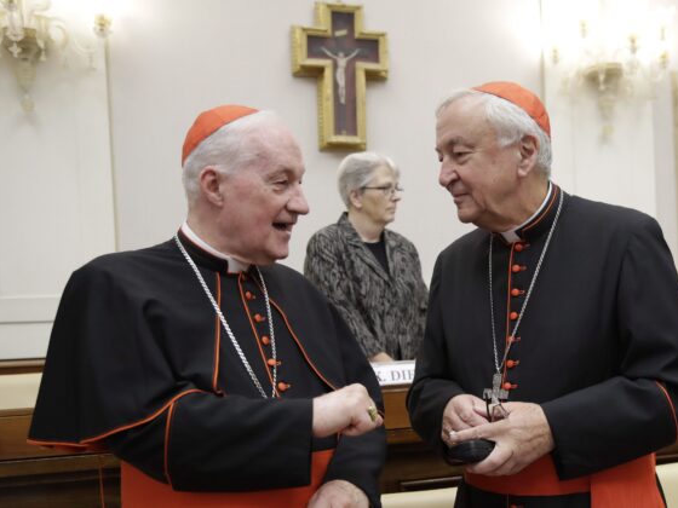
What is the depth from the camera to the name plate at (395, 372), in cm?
268.4
